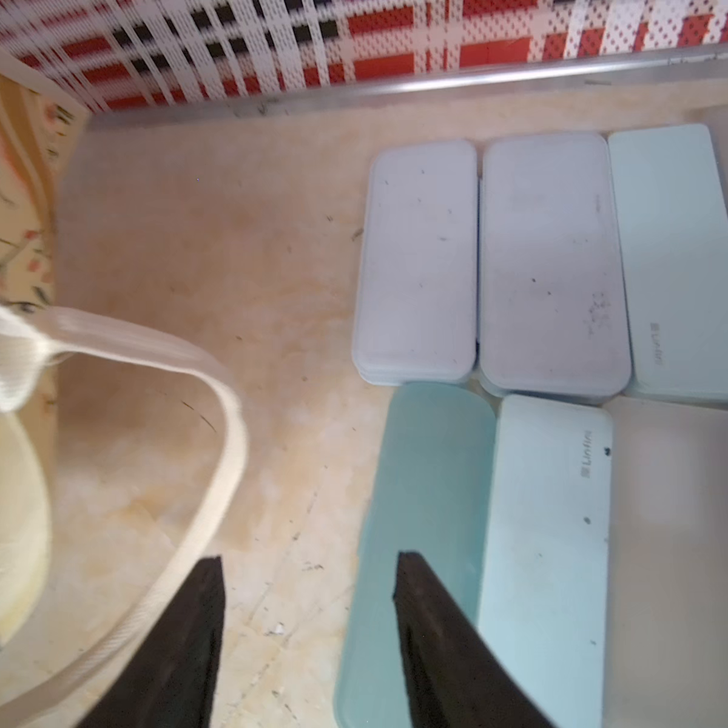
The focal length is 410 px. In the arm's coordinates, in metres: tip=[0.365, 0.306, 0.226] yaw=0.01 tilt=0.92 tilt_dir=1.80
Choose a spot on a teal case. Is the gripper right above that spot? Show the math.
Teal case: at (425, 479)
Going straight down, the gripper lands at: (392, 569)
Error right in the image ≈ 0.027 m
Error up in the image ≈ 0.053 m
Image right, in the arm's axes = (cos(yaw), sin(yaw)) = (cos(0.01), sin(0.01)) = (1.000, 0.010)
Image up, in the arm's axes = (-sin(yaw), cos(yaw)) = (-0.010, 1.000)
Move = error right × image right + error up × image up = 0.027 × (1.000, 0.010) + 0.053 × (-0.010, 1.000) = (0.026, 0.053) m
Target = tip + move = (0.365, 0.306) + (0.026, 0.053) = (0.391, 0.359) m
Distance to move = √(0.026² + 0.053²) = 0.059 m
Lined up (within 0.02 m)? 0.059 ≥ 0.02, so no
